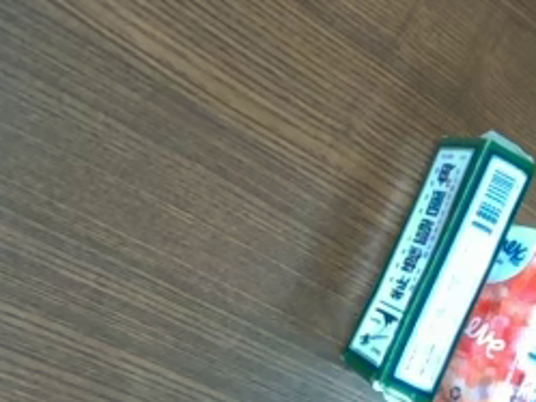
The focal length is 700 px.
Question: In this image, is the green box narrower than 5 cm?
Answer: Yes.

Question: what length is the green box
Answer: Best guess, 9.6 cm.

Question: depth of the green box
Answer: Depth: 24.5 cm.

